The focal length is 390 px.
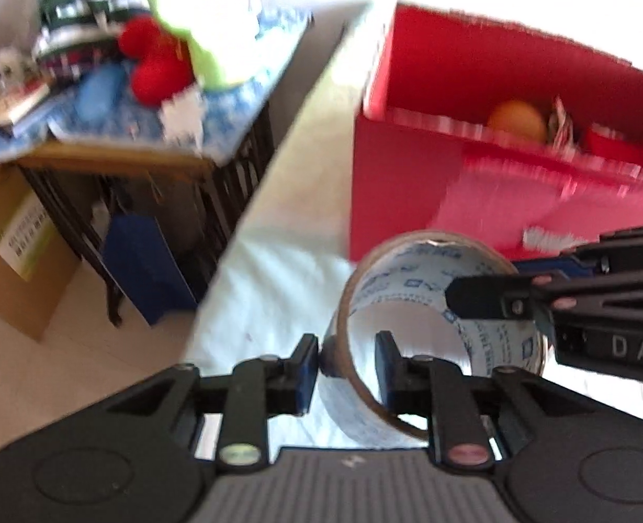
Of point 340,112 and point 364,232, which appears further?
point 340,112

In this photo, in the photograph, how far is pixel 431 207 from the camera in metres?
0.212

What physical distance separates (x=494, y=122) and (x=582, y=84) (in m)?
0.099

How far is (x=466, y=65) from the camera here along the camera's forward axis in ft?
1.008

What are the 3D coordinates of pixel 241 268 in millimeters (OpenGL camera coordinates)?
(-59, -6, -284)

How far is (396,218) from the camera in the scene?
0.228 meters

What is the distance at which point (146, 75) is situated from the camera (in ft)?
1.495

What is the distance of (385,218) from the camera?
230 mm

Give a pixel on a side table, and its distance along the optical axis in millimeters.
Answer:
(136, 144), 458 millimeters

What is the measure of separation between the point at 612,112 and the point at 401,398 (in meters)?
0.367

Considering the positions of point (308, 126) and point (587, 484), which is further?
point (308, 126)

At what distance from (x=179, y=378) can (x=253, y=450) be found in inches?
1.43

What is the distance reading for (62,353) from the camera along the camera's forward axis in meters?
1.066

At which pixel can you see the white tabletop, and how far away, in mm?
(267, 296), 270 mm

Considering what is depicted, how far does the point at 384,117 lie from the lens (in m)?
0.177

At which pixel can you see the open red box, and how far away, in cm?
[450,191], 20.0 cm

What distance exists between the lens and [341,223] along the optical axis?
305 millimetres

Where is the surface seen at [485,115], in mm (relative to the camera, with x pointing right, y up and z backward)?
(159, 143, -341)

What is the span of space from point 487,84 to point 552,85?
6.4cm

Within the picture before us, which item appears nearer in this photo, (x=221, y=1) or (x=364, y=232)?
(x=364, y=232)
